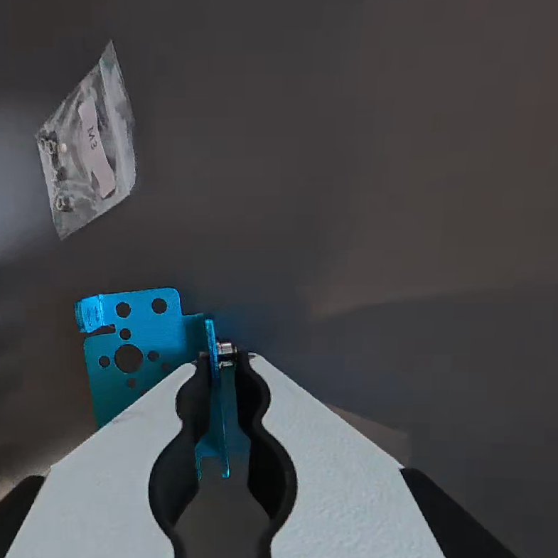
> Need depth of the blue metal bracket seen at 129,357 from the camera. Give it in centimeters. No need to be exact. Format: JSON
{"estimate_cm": 15}
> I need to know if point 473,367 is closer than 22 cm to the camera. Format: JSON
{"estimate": true}
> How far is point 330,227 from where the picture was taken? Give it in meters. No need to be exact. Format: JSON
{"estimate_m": 0.13}
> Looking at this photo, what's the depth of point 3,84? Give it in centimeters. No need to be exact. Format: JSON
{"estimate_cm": 24}
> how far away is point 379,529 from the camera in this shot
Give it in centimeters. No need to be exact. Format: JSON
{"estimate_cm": 8}
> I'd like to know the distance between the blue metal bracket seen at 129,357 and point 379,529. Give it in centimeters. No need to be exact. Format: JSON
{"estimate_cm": 9}
